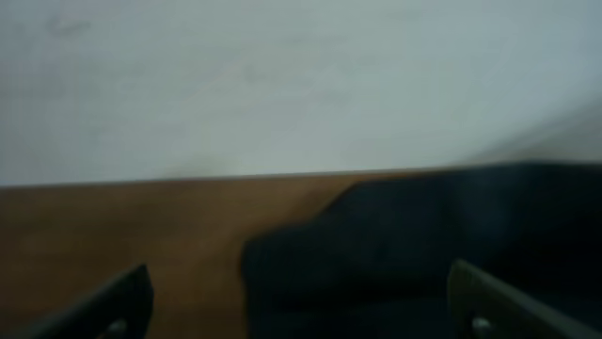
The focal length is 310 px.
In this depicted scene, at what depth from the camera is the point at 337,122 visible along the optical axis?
0.980ft

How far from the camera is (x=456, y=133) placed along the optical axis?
0.303m

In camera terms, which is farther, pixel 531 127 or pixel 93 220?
pixel 93 220

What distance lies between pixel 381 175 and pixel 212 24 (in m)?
0.225

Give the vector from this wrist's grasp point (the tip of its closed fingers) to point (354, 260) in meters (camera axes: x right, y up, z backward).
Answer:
(0.046, -0.045, -0.170)

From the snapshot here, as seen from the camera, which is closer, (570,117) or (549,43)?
(549,43)

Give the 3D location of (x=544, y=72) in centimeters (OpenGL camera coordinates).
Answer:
(20.8, 8.3, -25.9)

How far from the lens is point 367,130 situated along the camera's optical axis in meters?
0.304

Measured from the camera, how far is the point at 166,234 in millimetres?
309

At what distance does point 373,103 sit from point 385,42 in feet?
0.180

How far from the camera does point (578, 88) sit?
0.878 feet

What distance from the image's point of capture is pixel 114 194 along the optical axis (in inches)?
14.27

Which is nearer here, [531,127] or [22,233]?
[531,127]

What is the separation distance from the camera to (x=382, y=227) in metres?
0.289

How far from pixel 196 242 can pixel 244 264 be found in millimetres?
59

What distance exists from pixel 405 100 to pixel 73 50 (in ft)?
0.967

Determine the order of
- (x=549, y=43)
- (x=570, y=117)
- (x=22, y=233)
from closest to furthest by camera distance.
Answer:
1. (x=549, y=43)
2. (x=570, y=117)
3. (x=22, y=233)

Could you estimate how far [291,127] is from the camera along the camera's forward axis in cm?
30.4

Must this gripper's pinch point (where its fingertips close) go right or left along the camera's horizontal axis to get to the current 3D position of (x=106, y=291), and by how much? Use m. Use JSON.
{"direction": "left", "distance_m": 0.047}

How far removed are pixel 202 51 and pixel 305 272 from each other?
0.207 m

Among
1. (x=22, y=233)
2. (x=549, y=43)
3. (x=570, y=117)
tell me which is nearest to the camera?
(x=549, y=43)

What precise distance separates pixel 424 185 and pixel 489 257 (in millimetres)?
91

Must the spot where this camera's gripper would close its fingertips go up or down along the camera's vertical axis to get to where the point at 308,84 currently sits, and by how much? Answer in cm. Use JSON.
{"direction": "up", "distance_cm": 11.0}

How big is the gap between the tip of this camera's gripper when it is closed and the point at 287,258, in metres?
0.183

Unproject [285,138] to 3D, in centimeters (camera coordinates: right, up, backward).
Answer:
(-1.7, 3.2, -31.3)

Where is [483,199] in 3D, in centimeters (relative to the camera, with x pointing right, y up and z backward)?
(17.6, -2.8, -29.3)

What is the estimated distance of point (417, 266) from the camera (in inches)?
10.06
